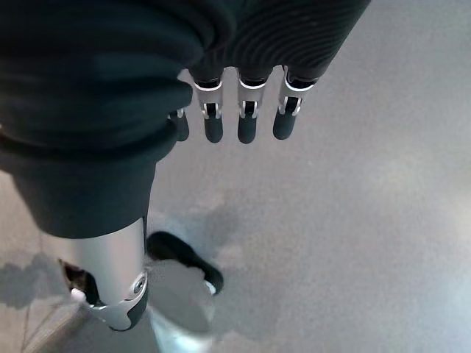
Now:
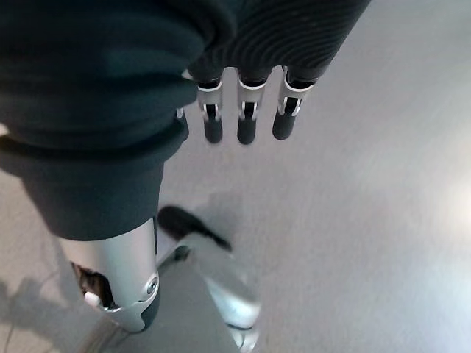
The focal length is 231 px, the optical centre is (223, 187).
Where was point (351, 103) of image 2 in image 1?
[359, 117]
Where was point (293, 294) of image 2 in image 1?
[293, 327]
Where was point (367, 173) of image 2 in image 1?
[378, 194]
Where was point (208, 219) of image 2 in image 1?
[202, 242]
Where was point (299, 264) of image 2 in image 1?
[300, 294]
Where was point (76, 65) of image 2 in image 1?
on the gripper
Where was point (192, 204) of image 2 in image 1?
[185, 226]
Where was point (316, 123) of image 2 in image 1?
[320, 139]
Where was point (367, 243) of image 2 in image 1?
[378, 271]
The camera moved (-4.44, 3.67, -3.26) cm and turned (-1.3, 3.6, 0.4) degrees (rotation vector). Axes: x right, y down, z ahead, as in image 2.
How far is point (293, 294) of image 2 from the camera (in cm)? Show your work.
Match in image 1: (293, 327)
Lens distortion: small
With the camera's turn undone = (293, 327) rotated by (1.3, -3.6, -0.4) degrees = (278, 317)
Disparity in y = 317 - 294 = 23 px
Pixels from centre = 317 - 187 = 130 px
Depth = (focal length * move down - pixels from centre * move ahead) / disparity = (231 * 3.67 - 130 * (-3.26)) / 23 = (847.77 - (-423.8)) / 23 = 1271.57 / 23 = 55.3 cm
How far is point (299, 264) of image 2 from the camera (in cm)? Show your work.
Match in image 1: (300, 294)
Lens distortion: small
With the camera's turn undone = (300, 294) rotated by (1.3, -3.6, -0.4) degrees = (284, 285)
Disparity in y = 285 - 264 = 21 px
Pixels from centre = 285 - 187 = 98 px
Depth = (focal length * move down - pixels from centre * move ahead) / disparity = (231 * 3.67 - 98 * (-3.26)) / 21 = (847.77 - (-319.48)) / 21 = 1167.25 / 21 = 55.6 cm
